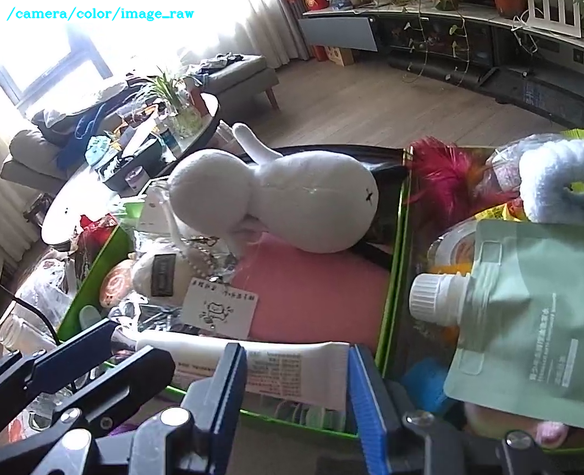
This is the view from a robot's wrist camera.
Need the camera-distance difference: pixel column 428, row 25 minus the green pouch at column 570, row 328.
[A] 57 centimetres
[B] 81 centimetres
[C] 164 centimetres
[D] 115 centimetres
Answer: [D]
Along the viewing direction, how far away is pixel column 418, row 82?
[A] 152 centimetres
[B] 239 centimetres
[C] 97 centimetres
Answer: [A]
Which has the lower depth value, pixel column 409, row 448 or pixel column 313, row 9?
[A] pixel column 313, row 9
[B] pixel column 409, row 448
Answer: [B]
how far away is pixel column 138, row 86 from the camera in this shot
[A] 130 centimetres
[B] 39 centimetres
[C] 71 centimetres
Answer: [A]
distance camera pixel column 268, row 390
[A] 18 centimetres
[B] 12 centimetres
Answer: [B]
